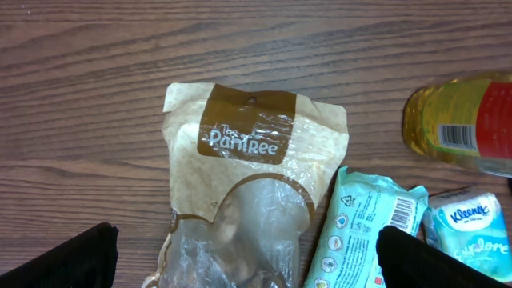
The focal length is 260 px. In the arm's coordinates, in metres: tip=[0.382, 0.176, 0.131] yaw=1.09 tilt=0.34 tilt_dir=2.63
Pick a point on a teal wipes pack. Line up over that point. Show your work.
Teal wipes pack: at (372, 204)
Where the gripper would land: (252, 174)
Gap right in the picture ~ 0.099 m
Gap up in the picture ~ -0.025 m
Picture right, in the arm's axes = (cos(yaw), sin(yaw)) = (cos(1.09), sin(1.09)) = (0.462, 0.887)
Picture up, in the arm's axes = (-sin(yaw), cos(yaw)) = (-0.887, 0.462)
Move = gap right * picture right + gap up * picture up = 0.099 * (0.462, 0.887) + (-0.025) * (-0.887, 0.462) = (0.068, 0.076) m
Goal = tip + move = (0.382, 0.176) + (0.068, 0.076) = (0.450, 0.252) m
Length of the move = sqrt(0.068**2 + 0.076**2) = 0.102 m
Lined up before the move (within 0.02 m)? 0.102 >= 0.02, so no
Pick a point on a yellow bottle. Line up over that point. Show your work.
Yellow bottle: at (458, 117)
Where the gripper would land: (252, 174)
Gap right in the picture ~ 0.130 m
Gap up in the picture ~ 0.047 m
Picture right, in the arm's axes = (cos(yaw), sin(yaw)) = (cos(1.09), sin(1.09)) = (0.462, 0.887)
Picture up, in the arm's axes = (-sin(yaw), cos(yaw)) = (-0.887, 0.462)
Move = gap right * picture right + gap up * picture up = 0.130 * (0.462, 0.887) + 0.047 * (-0.887, 0.462) = (0.018, 0.137) m
Goal = tip + move = (0.382, 0.176) + (0.018, 0.137) = (0.400, 0.313) m
Length of the move = sqrt(0.018**2 + 0.137**2) = 0.138 m
Lined up before the move (within 0.02 m)? 0.138 >= 0.02, so no
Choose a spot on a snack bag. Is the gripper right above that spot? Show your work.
Snack bag: at (257, 142)
Where the gripper would land: (252, 174)
Gap right in the picture ~ 0.004 m
Gap up in the picture ~ 0.026 m
Picture right, in the arm's axes = (cos(yaw), sin(yaw)) = (cos(1.09), sin(1.09)) = (0.462, 0.887)
Picture up, in the arm's axes = (-sin(yaw), cos(yaw)) = (-0.887, 0.462)
Move = gap right * picture right + gap up * picture up = 0.004 * (0.462, 0.887) + 0.026 * (-0.887, 0.462) = (-0.021, 0.016) m
Goal = tip + move = (0.382, 0.176) + (-0.021, 0.016) = (0.361, 0.192) m
Length of the move = sqrt((-0.021)**2 + 0.016**2) = 0.026 m
Lined up (within 0.02 m)? 0.026 >= 0.02, so no
